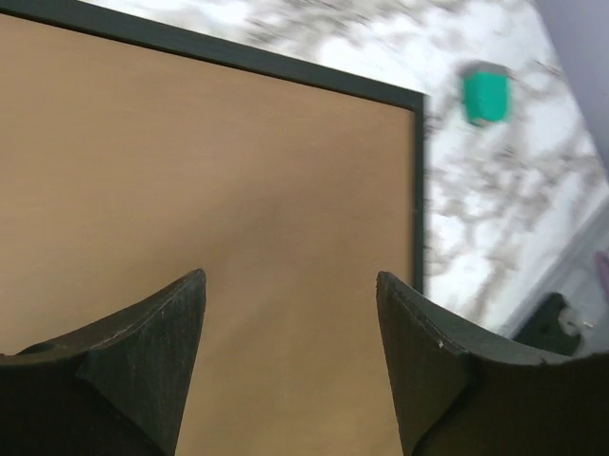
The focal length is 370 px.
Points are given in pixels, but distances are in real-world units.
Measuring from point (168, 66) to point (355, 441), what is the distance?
11.52 inches

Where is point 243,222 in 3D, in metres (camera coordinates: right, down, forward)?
(-0.042, -0.006, 0.243)

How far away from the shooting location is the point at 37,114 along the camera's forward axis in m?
0.20

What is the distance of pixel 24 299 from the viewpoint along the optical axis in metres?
0.19

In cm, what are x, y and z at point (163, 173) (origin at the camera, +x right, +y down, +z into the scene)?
(-8.7, -3.6, 22.3)

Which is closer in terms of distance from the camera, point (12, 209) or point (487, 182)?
point (12, 209)

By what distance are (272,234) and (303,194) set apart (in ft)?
0.12

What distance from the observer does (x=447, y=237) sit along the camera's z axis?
0.33 m

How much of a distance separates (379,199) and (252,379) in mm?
159

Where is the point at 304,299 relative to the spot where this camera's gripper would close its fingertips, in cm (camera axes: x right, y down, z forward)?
(0.5, 2.8, 11.0)

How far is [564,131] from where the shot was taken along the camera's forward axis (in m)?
0.41

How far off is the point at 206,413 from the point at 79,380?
0.600ft

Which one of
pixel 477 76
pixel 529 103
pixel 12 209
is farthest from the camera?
pixel 529 103

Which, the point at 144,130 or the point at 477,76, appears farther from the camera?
the point at 477,76

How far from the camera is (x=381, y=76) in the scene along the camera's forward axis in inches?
12.06

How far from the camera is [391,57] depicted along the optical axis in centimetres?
31.1

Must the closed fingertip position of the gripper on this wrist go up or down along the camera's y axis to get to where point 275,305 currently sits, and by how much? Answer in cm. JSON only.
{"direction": "down", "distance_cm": 3.0}

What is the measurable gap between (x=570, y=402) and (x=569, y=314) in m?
0.42

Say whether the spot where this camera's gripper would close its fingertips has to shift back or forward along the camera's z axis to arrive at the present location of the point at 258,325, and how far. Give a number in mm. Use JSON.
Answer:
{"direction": "forward", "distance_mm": 95}

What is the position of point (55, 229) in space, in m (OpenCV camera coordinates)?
(-0.135, -0.002, 0.198)

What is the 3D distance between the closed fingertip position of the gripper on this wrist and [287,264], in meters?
0.11

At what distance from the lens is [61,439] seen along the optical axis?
0.216 feet

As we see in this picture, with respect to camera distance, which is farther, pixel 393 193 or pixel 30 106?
pixel 393 193

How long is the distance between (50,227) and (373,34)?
0.27m

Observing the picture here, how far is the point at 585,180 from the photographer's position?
0.43 metres

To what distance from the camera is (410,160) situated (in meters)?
0.30

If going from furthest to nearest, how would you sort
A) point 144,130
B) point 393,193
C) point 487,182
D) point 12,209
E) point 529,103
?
point 529,103 → point 487,182 → point 393,193 → point 144,130 → point 12,209
